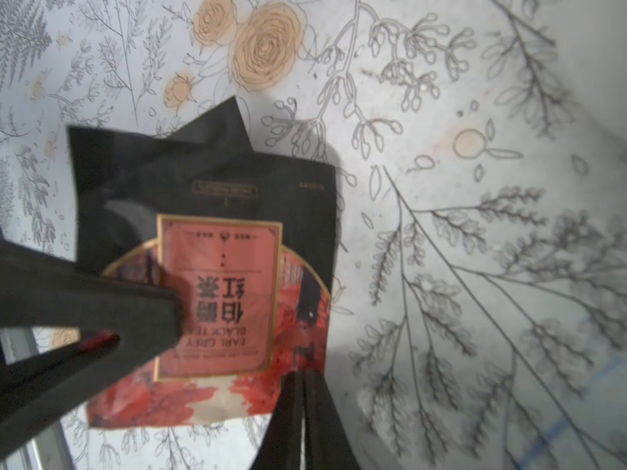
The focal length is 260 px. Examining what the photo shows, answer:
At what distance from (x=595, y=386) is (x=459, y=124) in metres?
0.077

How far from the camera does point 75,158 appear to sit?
0.229ft

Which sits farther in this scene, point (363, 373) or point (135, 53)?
point (135, 53)

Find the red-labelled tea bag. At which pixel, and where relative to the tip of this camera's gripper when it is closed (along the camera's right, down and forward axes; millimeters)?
(223, 264), offset (-26, -42, -12)

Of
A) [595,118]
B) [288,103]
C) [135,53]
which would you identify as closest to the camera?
[595,118]

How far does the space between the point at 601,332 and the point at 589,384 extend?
13 millimetres

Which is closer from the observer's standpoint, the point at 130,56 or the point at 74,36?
the point at 130,56

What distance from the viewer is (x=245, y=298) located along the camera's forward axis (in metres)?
0.087

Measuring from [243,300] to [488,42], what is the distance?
11.2 centimetres

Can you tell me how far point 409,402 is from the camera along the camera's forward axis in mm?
87

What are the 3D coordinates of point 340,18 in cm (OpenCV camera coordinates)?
(1.1, -8.2, 10.7)

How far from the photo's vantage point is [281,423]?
0.224ft

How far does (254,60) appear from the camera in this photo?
122mm

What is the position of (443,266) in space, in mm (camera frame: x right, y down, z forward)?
(42, 10, 87)

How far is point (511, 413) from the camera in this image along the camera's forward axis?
0.077 m

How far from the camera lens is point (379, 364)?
91 mm

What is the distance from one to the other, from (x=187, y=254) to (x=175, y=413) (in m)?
0.054

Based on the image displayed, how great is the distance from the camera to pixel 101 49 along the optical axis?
0.567 ft
